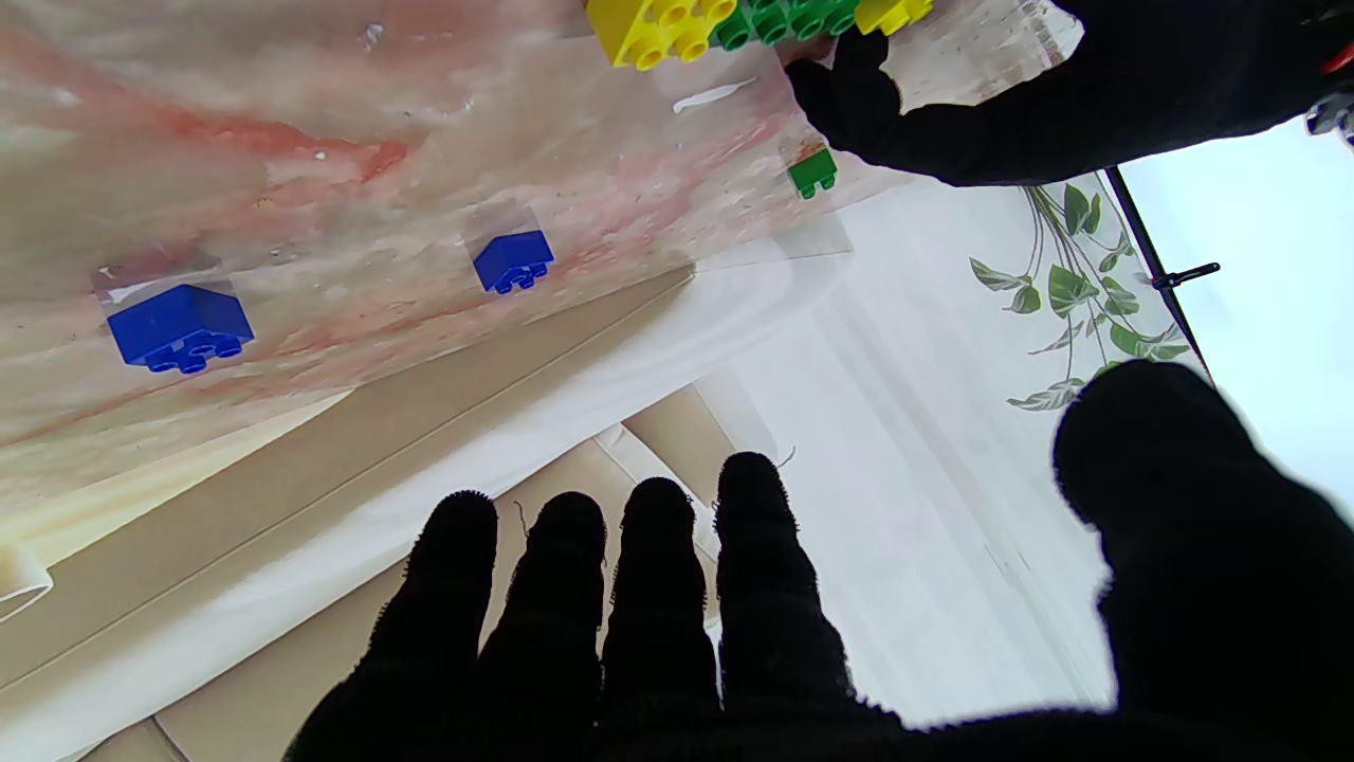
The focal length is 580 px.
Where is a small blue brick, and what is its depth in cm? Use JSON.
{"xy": [185, 326], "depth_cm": 21.4}
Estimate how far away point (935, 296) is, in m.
0.796
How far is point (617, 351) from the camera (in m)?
0.592
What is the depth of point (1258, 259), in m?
0.946
